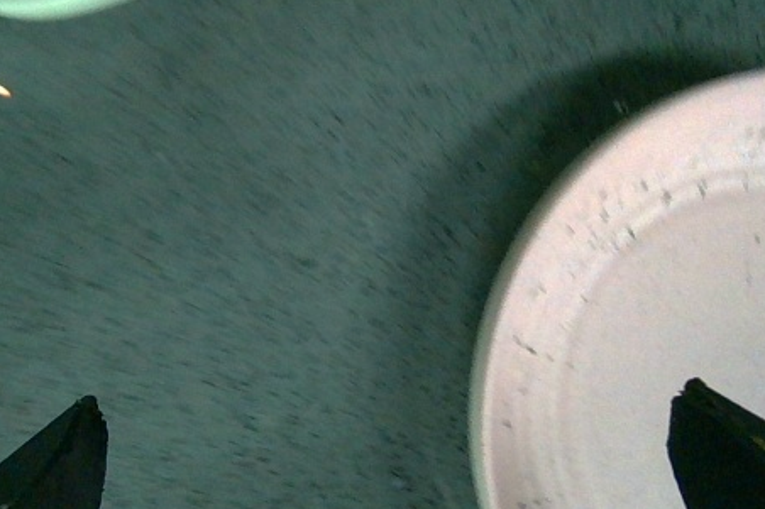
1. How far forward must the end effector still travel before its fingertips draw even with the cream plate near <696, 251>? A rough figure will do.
14 cm.
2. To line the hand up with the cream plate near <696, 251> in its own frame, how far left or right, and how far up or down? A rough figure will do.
13 cm right; 5 cm down.
